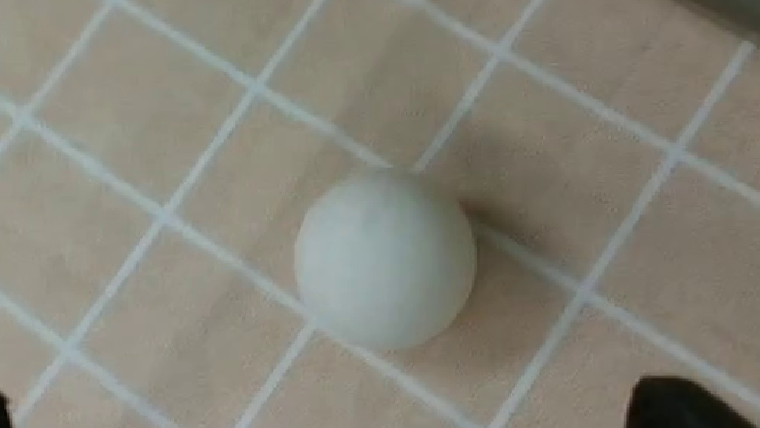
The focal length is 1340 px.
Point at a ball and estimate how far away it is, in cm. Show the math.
Position in the image: (387, 238)
Edges: (311, 210), (458, 312)
Size in the image = sqrt((458 - 311)^2 + (312 - 210)^2) = 179 px
True size: about 3.8 cm
Distance = focal length * true size / size in the image = 1340 * 3.8 / 179 = 28.4 cm
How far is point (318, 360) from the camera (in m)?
0.31
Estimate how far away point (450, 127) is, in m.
0.32
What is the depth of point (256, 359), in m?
0.32
